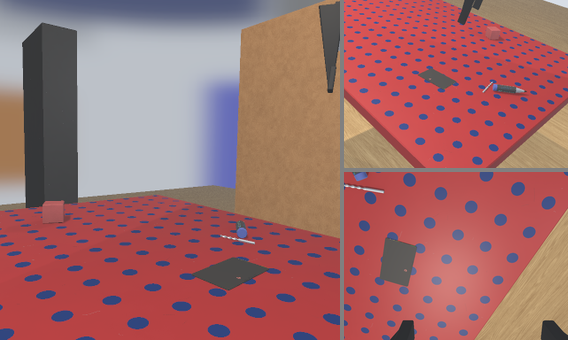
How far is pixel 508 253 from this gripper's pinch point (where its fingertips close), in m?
0.234

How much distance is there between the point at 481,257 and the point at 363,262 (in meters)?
0.207

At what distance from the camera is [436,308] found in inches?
15.32

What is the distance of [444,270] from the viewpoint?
0.348 metres

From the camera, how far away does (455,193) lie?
0.287 m

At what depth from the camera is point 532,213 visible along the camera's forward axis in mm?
294

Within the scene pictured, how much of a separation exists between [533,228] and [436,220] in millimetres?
146

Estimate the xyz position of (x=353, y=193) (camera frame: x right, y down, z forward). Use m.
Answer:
(-0.154, -0.093, 0.295)

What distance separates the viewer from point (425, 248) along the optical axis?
0.330 meters

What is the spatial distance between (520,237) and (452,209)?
112mm

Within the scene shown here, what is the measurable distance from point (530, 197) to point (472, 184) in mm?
84

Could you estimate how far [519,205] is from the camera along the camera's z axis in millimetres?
290

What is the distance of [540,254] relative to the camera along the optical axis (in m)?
1.124

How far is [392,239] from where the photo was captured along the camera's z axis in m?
0.326

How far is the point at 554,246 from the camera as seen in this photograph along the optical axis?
1.098 metres

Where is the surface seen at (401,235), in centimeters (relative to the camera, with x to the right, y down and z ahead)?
(-8.8, -3.3, 32.2)

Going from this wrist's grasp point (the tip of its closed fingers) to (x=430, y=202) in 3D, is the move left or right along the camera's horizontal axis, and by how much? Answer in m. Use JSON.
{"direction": "left", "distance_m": 0.050}

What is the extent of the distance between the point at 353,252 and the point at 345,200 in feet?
0.291

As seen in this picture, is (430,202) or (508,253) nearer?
(430,202)

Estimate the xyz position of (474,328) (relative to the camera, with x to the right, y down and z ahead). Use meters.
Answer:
(0.037, 0.146, 0.406)

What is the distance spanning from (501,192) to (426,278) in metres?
0.190
